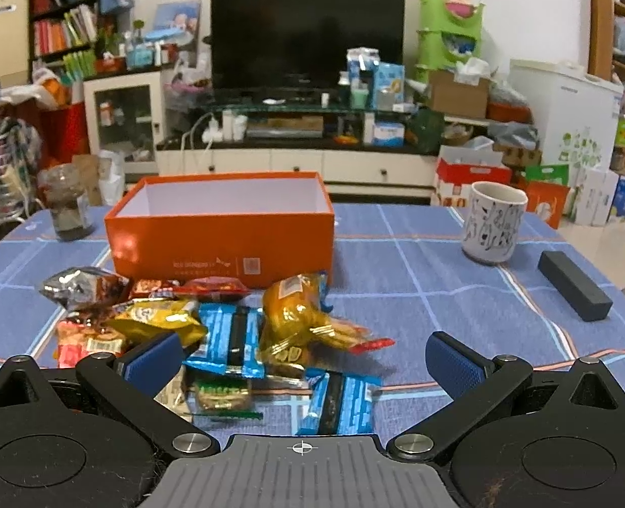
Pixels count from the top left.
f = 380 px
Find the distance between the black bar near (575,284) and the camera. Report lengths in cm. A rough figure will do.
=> Roughly 44 cm from the viewpoint.
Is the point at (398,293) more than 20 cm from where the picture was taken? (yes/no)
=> yes
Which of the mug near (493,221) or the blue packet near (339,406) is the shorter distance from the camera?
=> The blue packet, I think.
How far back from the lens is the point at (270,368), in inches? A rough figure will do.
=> Maybe 13 in.
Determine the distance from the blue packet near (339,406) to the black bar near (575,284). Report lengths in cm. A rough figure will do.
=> 39 cm or so.
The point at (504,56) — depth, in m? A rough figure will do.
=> Roughly 1.88 m.
